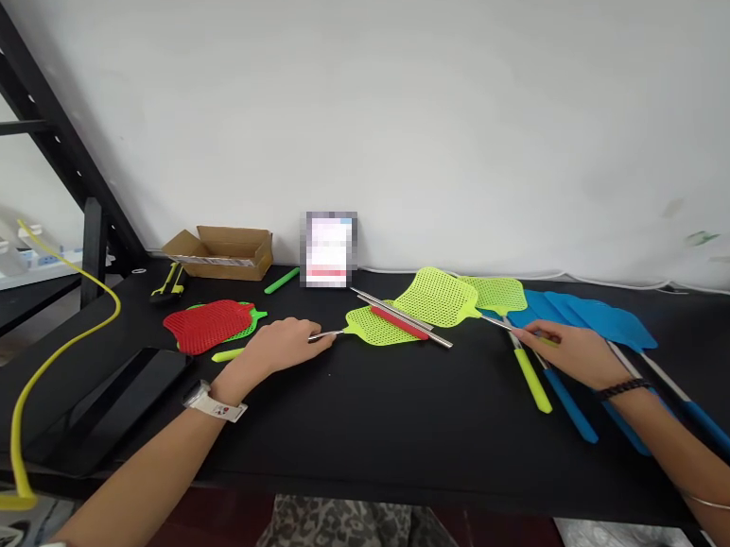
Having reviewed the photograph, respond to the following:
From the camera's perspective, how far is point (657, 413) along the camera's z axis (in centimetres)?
29.1

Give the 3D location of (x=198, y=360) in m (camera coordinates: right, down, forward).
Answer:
(-0.203, 0.140, 0.359)

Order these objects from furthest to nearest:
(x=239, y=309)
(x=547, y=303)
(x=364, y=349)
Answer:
(x=547, y=303) > (x=239, y=309) > (x=364, y=349)

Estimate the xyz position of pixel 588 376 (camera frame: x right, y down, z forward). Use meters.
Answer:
(0.228, 0.140, 0.327)

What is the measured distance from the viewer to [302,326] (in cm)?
34.9

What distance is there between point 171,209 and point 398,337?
1.527 ft

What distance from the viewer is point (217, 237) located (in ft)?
1.745

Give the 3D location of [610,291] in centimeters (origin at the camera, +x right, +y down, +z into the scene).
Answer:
(46.6, 4.5, 60.7)

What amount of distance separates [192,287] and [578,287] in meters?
0.705

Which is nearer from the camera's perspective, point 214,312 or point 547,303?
point 214,312

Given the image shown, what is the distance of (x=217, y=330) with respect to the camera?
0.399 metres

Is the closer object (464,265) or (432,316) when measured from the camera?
(432,316)

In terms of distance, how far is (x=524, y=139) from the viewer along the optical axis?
0.435m

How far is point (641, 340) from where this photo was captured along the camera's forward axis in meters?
0.448

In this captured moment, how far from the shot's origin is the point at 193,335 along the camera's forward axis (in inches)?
15.28

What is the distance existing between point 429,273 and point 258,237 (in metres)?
0.311

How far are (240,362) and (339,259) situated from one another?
281mm

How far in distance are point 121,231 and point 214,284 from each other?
0.669ft

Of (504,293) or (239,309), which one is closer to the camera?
(239,309)

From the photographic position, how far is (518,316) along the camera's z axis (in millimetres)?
465

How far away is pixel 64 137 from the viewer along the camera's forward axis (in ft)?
1.238

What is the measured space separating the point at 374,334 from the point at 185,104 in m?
0.473

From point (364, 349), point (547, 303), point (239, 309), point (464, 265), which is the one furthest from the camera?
point (464, 265)
